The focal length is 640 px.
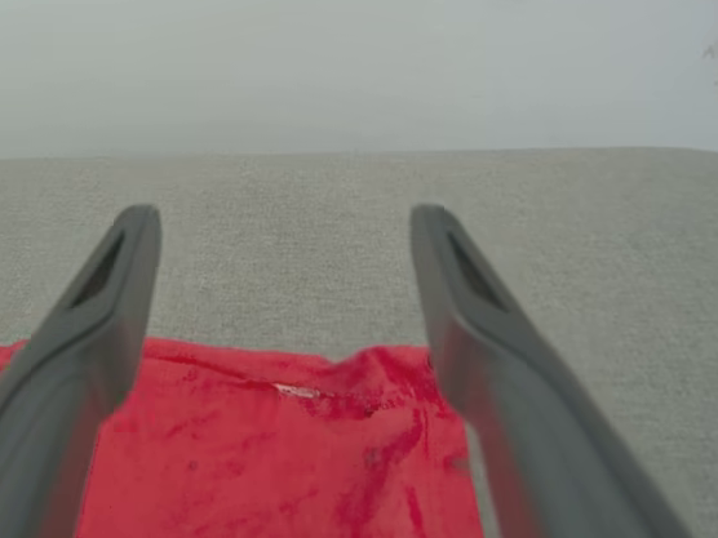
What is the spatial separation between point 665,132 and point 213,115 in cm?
46.9

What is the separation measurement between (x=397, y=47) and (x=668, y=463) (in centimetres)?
46.1

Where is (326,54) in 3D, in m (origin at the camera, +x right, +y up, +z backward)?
(-0.033, 0.218, -0.623)

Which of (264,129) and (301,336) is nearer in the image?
(301,336)

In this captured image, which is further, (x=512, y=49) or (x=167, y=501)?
(x=512, y=49)

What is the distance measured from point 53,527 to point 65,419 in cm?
1.1

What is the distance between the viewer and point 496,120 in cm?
67.0

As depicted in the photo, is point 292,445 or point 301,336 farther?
point 301,336

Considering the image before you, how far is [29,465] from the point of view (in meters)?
0.064

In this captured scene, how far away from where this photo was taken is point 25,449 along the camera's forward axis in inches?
2.53

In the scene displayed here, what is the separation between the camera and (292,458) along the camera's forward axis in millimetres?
263

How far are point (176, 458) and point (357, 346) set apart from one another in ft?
0.336

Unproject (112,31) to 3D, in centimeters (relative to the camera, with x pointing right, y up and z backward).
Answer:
(-25.4, 24.6, -60.8)

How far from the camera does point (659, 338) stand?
1.094 ft

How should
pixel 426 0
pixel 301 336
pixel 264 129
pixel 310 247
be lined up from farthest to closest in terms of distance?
pixel 264 129, pixel 426 0, pixel 310 247, pixel 301 336

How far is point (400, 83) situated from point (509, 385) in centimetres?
59.8

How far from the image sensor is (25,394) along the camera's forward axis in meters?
0.068

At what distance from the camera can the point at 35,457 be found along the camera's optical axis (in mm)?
64

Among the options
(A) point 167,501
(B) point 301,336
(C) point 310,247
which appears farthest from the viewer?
(C) point 310,247

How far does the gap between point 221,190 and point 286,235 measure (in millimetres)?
80

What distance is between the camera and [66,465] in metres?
0.069

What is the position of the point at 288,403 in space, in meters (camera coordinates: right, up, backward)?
(-0.031, -0.057, -0.278)

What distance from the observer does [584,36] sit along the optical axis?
0.612 metres
